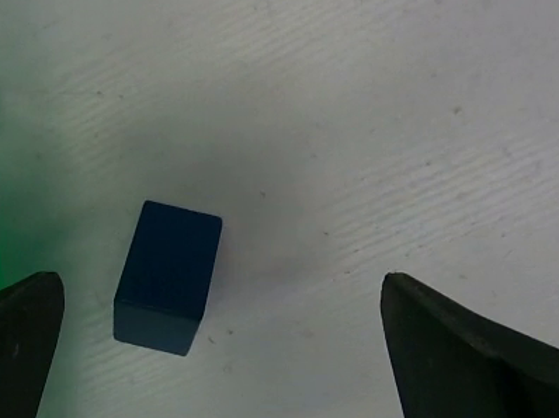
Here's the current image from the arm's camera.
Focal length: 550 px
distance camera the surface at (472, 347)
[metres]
0.093 m, roughly.
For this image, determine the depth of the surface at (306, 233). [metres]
Looks like 0.204 m.
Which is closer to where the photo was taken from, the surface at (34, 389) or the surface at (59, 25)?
The surface at (34, 389) is in front.
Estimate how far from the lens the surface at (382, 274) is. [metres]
Maybe 0.210 m.
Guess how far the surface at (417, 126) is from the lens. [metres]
Depth: 0.199 m.
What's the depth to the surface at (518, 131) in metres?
Close to 0.204 m.
